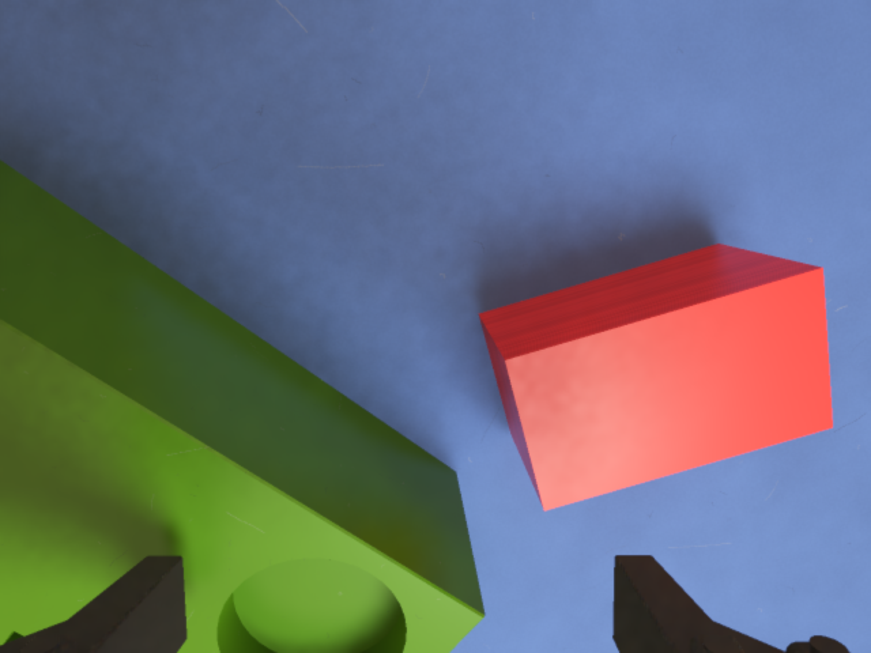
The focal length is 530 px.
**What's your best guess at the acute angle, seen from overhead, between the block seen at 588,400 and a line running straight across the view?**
About 16°

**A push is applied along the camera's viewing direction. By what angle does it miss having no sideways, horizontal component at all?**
About 17°

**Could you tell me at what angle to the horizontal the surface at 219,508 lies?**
About 0°

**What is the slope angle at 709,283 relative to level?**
About 90°

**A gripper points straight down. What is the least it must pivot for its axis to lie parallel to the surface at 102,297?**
About 0°

